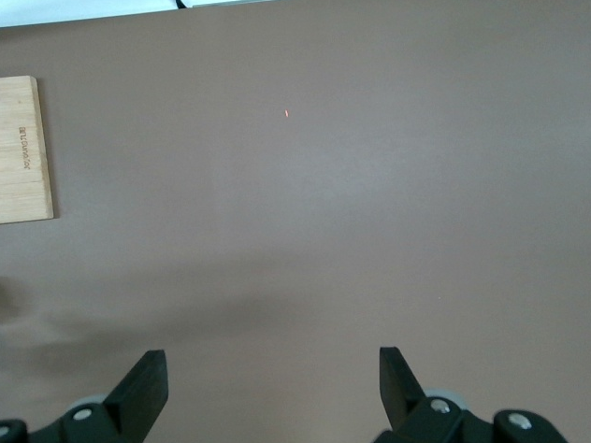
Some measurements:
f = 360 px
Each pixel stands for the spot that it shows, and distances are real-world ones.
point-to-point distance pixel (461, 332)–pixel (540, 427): 60.3 centimeters
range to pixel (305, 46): 60.9 centimeters
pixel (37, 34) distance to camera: 60.7 centimeters
